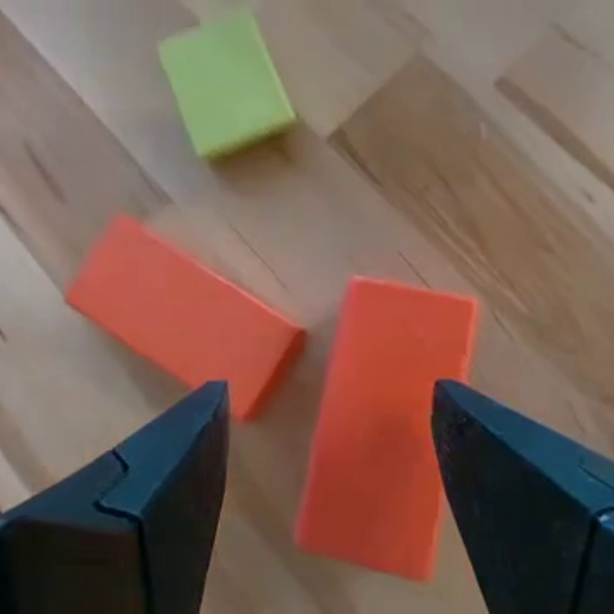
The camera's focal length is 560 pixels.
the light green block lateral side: Left
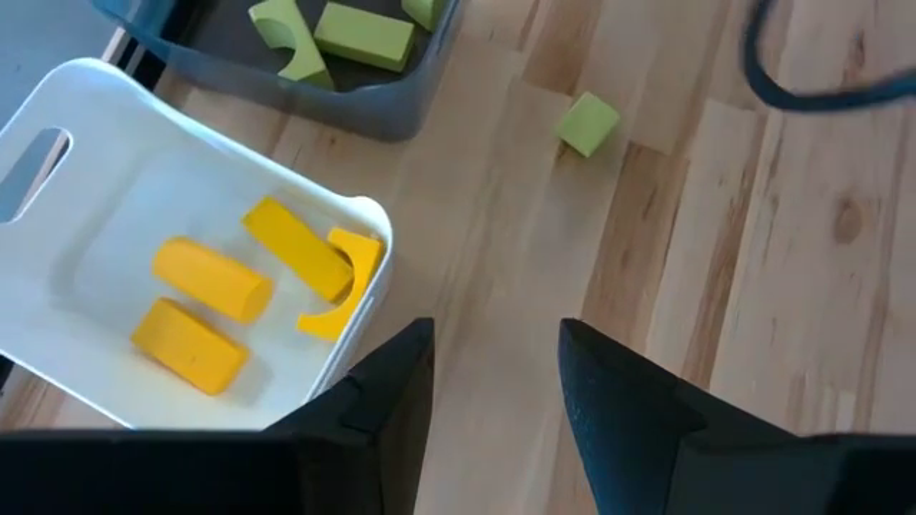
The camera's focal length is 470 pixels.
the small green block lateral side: Right
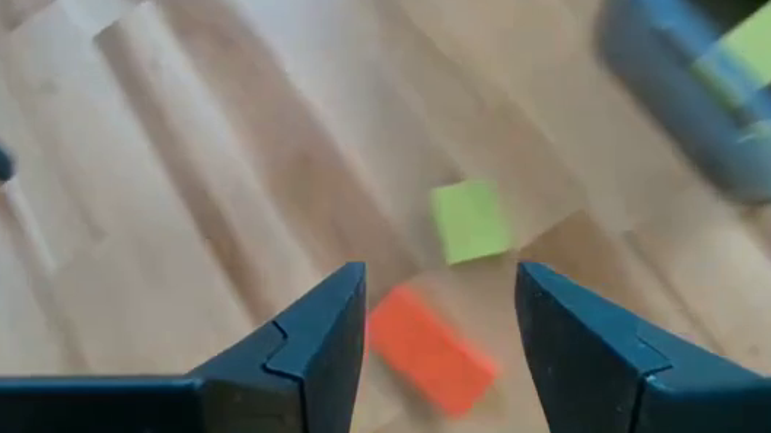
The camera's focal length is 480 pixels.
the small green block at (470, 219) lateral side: Right
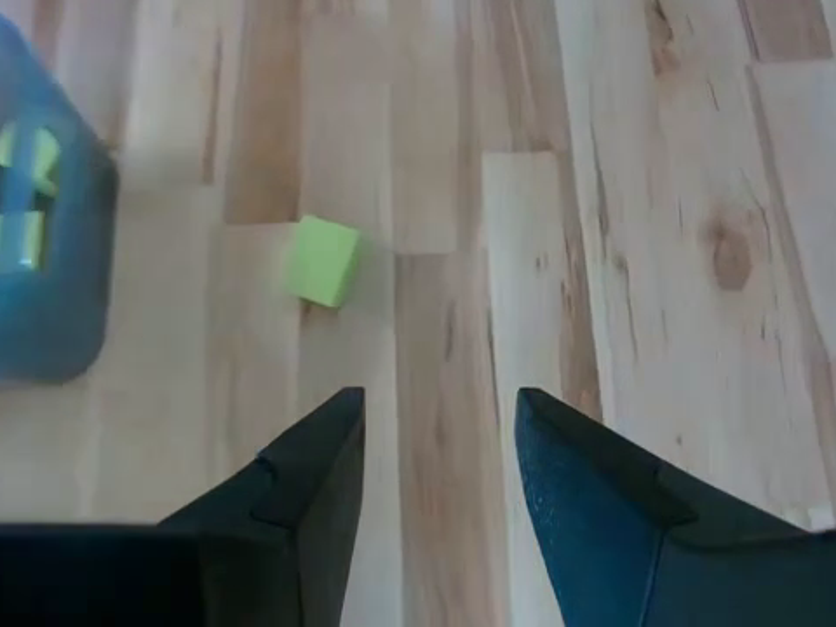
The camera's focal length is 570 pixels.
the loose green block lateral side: Left
